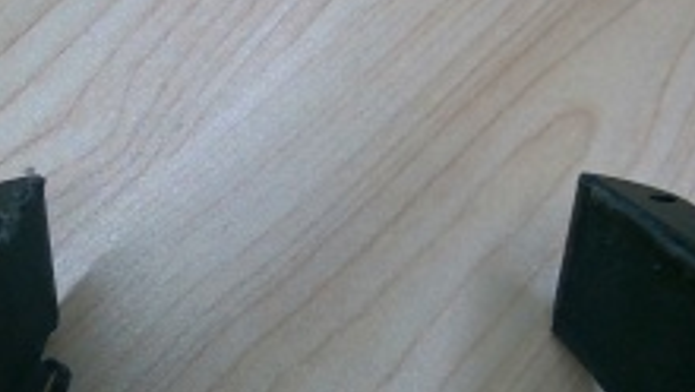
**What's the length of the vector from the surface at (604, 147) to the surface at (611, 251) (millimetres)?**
42 millimeters

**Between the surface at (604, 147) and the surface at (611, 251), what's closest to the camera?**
The surface at (611, 251)

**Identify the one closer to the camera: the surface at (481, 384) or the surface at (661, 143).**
The surface at (481, 384)

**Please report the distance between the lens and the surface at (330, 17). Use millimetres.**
129 millimeters

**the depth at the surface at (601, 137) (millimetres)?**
123 millimeters

